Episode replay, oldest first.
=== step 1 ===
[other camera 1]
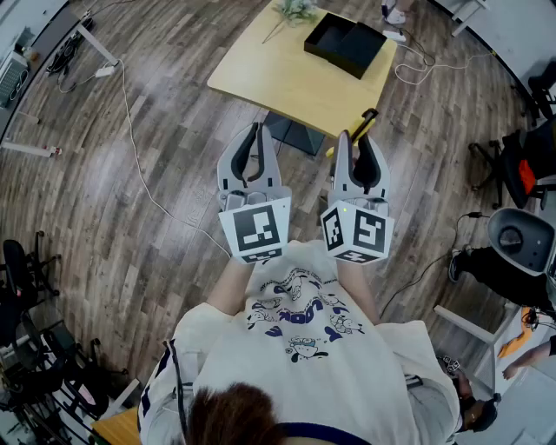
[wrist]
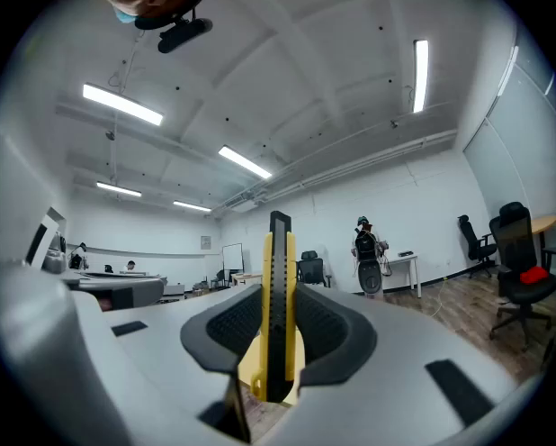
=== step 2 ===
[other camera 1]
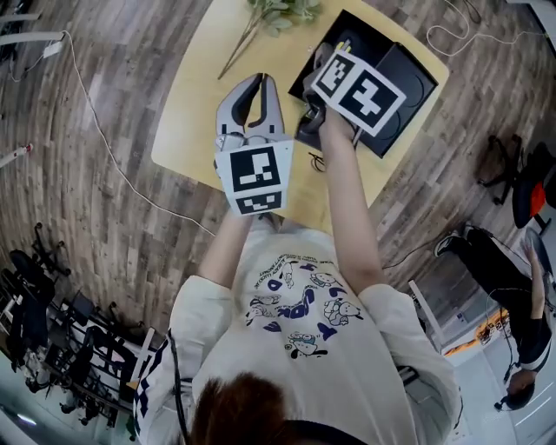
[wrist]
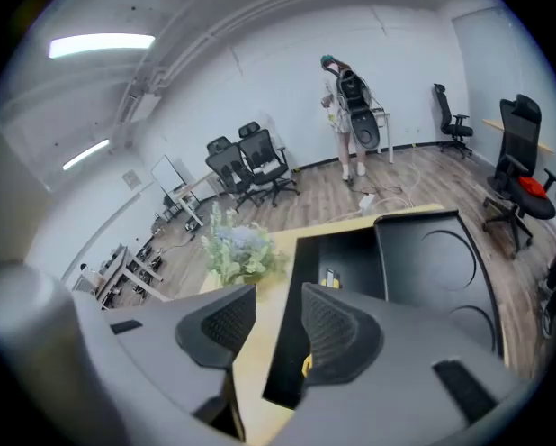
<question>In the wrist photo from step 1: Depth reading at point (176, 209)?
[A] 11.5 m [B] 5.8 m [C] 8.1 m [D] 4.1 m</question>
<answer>D</answer>
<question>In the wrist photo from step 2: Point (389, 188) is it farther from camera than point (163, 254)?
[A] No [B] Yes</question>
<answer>A</answer>
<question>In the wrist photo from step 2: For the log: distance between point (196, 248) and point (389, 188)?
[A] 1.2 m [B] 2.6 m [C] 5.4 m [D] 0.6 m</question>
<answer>B</answer>
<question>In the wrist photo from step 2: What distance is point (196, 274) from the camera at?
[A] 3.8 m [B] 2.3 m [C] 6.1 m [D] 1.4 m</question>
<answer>D</answer>
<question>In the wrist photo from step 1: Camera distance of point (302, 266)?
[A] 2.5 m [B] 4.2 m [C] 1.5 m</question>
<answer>A</answer>
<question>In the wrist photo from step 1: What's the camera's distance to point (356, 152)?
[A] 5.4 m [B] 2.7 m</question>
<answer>B</answer>
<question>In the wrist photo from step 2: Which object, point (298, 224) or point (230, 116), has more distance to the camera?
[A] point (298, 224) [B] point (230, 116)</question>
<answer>B</answer>
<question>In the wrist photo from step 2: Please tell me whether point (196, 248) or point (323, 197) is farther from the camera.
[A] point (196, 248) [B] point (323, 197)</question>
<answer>A</answer>
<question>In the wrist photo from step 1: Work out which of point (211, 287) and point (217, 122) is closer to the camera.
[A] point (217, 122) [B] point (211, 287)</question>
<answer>A</answer>
